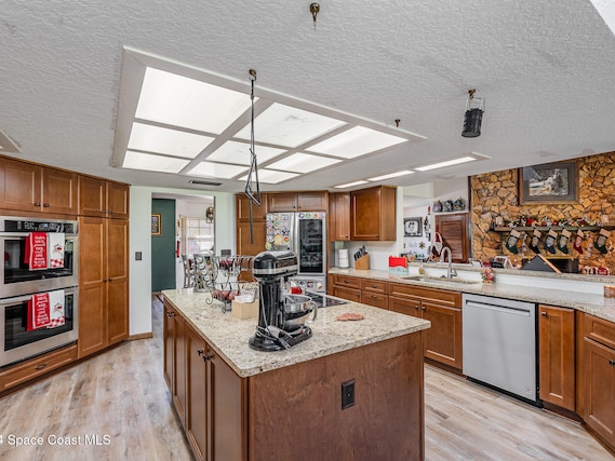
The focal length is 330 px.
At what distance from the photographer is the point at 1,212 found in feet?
8.72

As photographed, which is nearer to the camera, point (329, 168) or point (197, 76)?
point (197, 76)

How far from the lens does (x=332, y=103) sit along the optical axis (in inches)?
64.5

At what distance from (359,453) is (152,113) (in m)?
2.00

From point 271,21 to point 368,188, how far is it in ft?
11.9

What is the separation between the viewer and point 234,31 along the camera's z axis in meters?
1.07

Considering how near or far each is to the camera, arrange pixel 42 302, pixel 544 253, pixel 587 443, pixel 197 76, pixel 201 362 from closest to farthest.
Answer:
pixel 197 76, pixel 201 362, pixel 587 443, pixel 42 302, pixel 544 253

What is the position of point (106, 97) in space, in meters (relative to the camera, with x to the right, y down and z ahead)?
(-0.96, -0.63, 1.56)

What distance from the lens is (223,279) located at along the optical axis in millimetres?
4588

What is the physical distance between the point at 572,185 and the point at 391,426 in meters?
6.22

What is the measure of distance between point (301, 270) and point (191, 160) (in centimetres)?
244

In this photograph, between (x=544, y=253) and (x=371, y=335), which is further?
(x=544, y=253)

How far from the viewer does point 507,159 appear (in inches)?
111

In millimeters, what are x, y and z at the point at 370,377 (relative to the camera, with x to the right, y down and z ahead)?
(297, 696, 1539)

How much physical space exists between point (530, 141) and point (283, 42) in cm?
205

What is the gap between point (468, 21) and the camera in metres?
1.02

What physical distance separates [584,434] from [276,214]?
379 centimetres

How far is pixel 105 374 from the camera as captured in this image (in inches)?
125

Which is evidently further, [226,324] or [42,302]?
[42,302]

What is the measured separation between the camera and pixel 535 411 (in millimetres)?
2448

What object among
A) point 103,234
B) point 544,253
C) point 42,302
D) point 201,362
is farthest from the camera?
point 544,253

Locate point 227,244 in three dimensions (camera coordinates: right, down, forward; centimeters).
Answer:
(-119, 21, 484)

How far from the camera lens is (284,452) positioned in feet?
4.17
